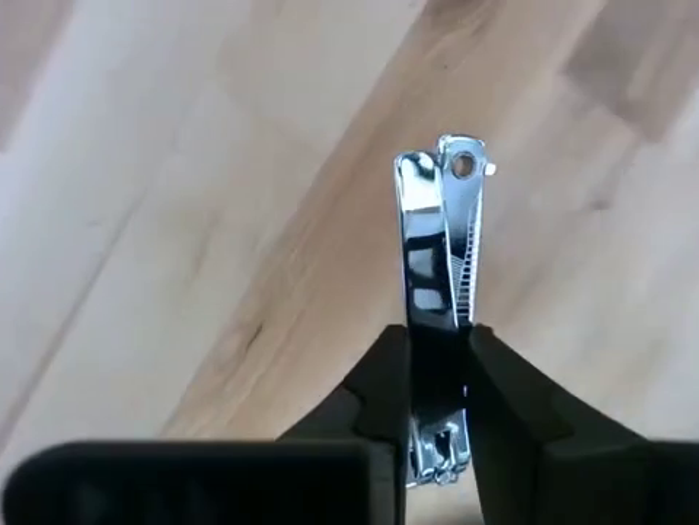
- Find the distance between the spot at x=409, y=318 and the camera.
a: 7.0 centimeters
b: 3.4 centimeters
c: 10.1 centimeters
d: 4.9 centimeters
- c
- Which is the far one, the spot at x=520, y=137 or the shiny silver nail clipper at x=437, y=239?
a: the shiny silver nail clipper at x=437, y=239
b: the spot at x=520, y=137
- b
- What distance separates the spot at x=296, y=398 from the camera?
a: 16.7 centimeters
b: 9.3 centimeters
- a
- What is the distance between the camera and the spot at x=517, y=403?
a: 3.8 centimeters
b: 6.7 centimeters
c: 2.2 centimeters
d: 1.2 centimeters
- b
